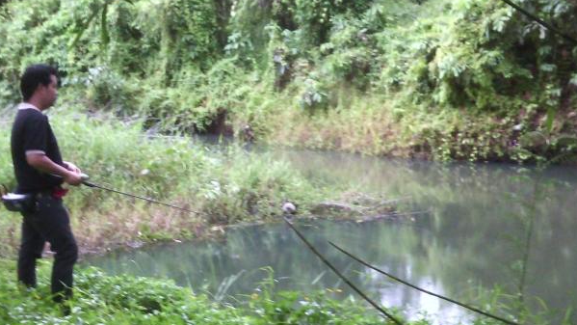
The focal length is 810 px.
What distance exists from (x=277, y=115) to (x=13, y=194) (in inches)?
454

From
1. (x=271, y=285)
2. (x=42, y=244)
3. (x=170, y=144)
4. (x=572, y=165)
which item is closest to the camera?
(x=42, y=244)

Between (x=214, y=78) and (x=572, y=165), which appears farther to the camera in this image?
(x=214, y=78)

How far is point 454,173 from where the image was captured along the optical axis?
39.5 feet

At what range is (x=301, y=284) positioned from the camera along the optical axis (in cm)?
625

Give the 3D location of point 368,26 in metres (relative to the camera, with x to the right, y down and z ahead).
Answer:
(1.57, -2.67, 16.06)

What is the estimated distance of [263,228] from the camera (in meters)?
8.19

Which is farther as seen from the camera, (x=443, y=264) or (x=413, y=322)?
(x=443, y=264)

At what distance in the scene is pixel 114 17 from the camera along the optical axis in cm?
1601

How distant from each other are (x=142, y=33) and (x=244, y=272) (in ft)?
40.2

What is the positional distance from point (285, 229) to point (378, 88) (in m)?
7.45

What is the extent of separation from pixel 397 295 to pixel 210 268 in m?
1.80

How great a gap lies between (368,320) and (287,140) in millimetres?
11521

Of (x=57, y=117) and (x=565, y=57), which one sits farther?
(x=565, y=57)

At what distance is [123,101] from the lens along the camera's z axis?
16356 millimetres

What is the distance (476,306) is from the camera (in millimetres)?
4482

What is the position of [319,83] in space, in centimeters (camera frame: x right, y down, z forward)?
(58, -150, 1542)

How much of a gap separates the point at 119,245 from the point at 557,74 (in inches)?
343

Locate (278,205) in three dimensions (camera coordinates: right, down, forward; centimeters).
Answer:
(-10, 46, 862)

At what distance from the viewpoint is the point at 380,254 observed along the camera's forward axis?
7207 mm

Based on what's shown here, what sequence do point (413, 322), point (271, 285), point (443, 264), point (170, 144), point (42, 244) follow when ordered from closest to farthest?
point (413, 322)
point (42, 244)
point (271, 285)
point (443, 264)
point (170, 144)

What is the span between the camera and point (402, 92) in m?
14.6

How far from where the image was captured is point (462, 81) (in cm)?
1362
